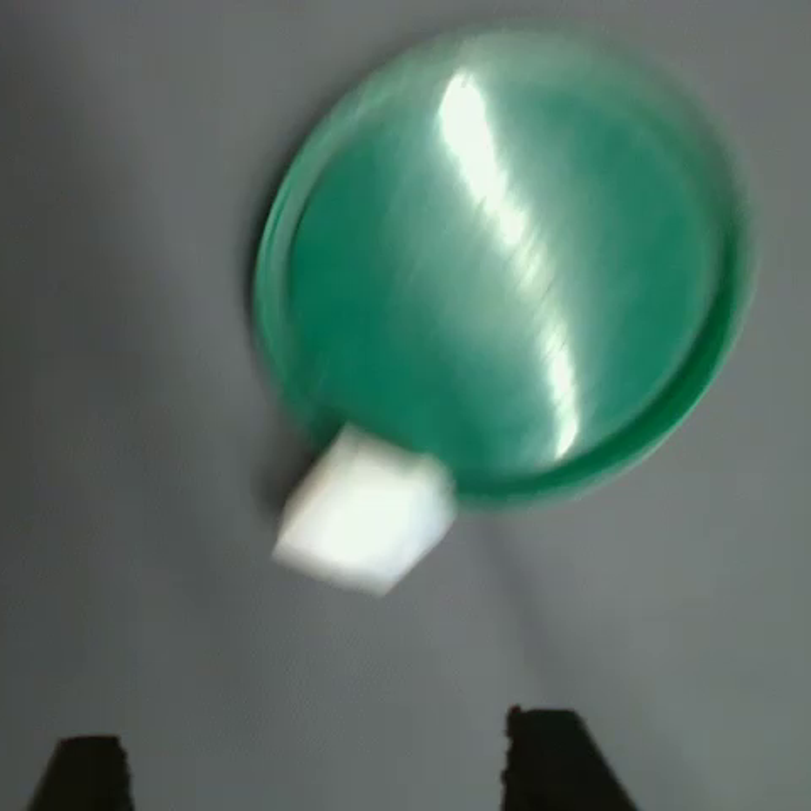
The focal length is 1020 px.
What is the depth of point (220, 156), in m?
0.177
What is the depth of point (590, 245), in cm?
18.3
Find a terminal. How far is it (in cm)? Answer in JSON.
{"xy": [362, 512], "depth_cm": 18.5}
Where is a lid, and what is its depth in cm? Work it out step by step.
Pixel: (497, 272)
Edge pixels: (290, 162), (720, 362)
Apparent size = sqrt((720 - 290)^2 + (362 - 162)^2) = 474 px
Actual size: about 8.8 cm
Distance = focal length * actual size / apparent size = 1020 * 8.8 / 474 = 18.9 cm
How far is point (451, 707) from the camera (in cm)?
21.6
